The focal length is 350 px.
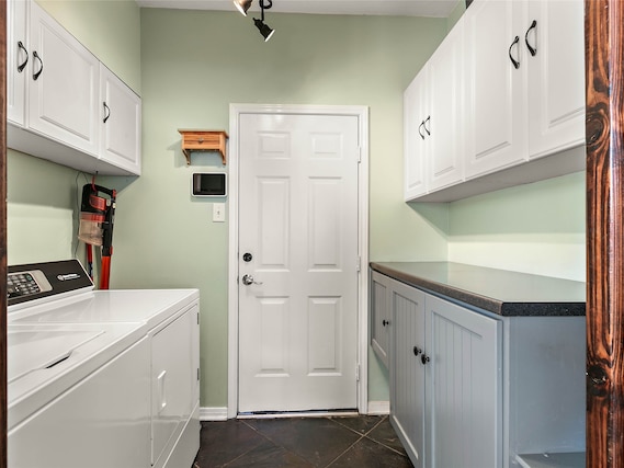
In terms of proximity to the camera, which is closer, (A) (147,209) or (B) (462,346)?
(B) (462,346)

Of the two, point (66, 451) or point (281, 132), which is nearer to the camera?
point (66, 451)

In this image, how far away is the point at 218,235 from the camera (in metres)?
2.32

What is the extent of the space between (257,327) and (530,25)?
2067 mm

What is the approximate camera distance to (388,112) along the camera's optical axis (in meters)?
2.39

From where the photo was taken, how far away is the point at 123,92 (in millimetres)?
2030

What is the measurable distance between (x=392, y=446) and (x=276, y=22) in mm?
2712

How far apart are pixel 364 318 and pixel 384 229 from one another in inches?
24.2

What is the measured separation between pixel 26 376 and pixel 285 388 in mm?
1784

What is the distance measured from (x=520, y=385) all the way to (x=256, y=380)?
1.76m

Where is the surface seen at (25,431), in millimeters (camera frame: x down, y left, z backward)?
(396, 574, -702)

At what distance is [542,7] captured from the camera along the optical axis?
112 centimetres

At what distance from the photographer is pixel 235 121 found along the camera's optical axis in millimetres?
2304

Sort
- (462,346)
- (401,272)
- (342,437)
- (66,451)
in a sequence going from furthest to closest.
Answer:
(342,437) → (401,272) → (462,346) → (66,451)

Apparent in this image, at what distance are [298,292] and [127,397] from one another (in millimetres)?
1339

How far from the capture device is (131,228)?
2271mm

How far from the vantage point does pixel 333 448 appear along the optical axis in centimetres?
197

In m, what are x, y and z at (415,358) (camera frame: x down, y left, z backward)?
(0.56, -0.46, -1.58)

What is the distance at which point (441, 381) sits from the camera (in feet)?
4.39

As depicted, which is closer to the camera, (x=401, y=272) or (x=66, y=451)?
(x=66, y=451)

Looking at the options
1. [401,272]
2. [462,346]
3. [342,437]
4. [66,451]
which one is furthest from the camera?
[342,437]

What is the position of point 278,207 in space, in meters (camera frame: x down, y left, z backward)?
(-0.17, 0.23, -2.33)

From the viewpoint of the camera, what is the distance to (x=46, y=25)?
138 cm
